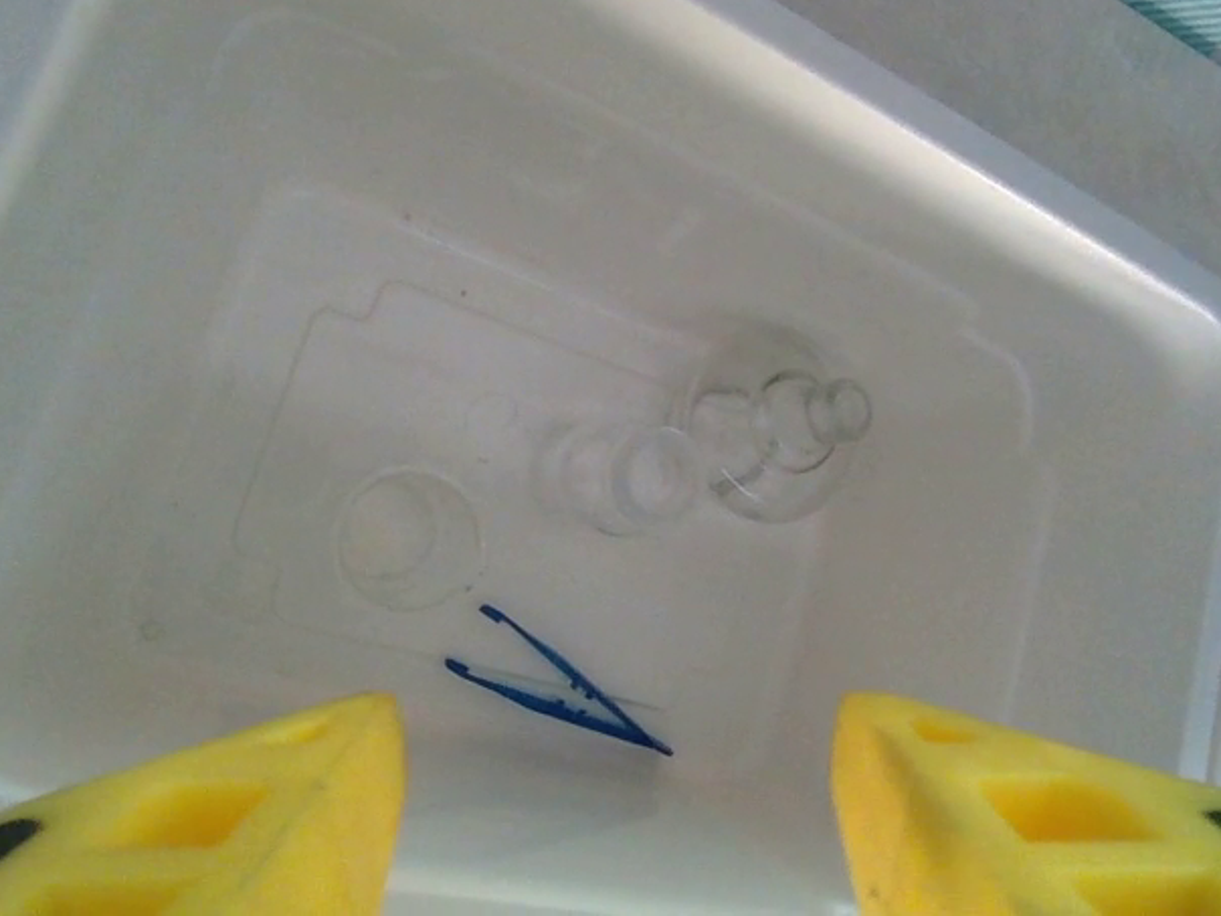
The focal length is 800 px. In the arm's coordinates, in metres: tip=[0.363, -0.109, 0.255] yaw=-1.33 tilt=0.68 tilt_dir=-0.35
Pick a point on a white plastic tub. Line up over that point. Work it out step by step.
White plastic tub: pixel (336, 217)
Going straight down, the gripper lands at: (367, 578)
Offset right in the image ≈ -0.015 m
Offset up in the image ≈ 0.137 m
Image right, in the arm's axes = (cos(yaw), sin(yaw)) = (cos(-1.33), sin(-1.33)) = (0.238, -0.971)
Image up, in the arm's axes = (-sin(yaw), cos(yaw)) = (0.971, 0.238)
Move = offset right · image right + offset up · image up = -0.015 · (0.238, -0.971) + 0.137 · (0.971, 0.238) = (0.129, 0.047) m
Goal = tip + move = (0.363, -0.109) + (0.129, 0.047) = (0.492, -0.062) m
Length of the move = √(0.129² + 0.047²) = 0.137 m
Already lined up (within 0.02 m)? 0.137 ≥ 0.02, so no
